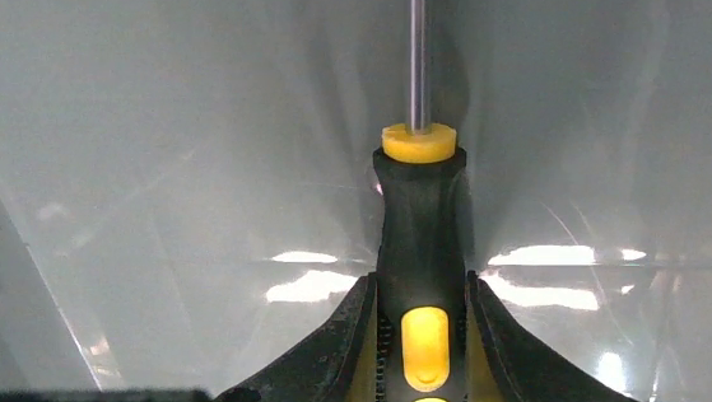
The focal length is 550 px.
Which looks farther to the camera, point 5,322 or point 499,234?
point 5,322

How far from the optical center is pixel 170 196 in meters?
0.165

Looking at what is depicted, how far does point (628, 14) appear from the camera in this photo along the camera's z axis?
0.376ft

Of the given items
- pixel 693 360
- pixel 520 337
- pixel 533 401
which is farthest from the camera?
pixel 693 360

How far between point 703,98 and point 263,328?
5.68 inches

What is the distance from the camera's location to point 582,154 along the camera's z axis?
0.433ft

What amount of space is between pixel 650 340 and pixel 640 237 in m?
0.038

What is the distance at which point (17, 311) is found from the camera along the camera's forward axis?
189 millimetres

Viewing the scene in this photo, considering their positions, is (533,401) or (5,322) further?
(5,322)

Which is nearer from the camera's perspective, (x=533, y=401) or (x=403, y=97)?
(x=533, y=401)

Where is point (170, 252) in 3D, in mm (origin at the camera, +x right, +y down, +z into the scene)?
(-56, 16, 175)

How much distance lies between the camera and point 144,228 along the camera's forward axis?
0.566 ft

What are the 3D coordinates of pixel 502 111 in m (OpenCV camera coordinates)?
(0.036, -0.022, 0.131)

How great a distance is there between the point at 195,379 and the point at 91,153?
8.9 centimetres

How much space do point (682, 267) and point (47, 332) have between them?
203 mm

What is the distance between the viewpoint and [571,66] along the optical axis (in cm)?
12.3

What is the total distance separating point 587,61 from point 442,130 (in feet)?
0.121

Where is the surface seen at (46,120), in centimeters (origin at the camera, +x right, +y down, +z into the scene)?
(-8.2, -2.2, 16.0)

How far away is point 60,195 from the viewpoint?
17.3 cm

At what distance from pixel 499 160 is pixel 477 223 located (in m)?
0.020

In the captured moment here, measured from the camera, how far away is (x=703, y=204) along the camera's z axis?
0.431ft

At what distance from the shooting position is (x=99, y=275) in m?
0.186

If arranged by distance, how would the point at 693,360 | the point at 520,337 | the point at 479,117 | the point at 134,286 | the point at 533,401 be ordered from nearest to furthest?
the point at 533,401 → the point at 520,337 → the point at 479,117 → the point at 693,360 → the point at 134,286
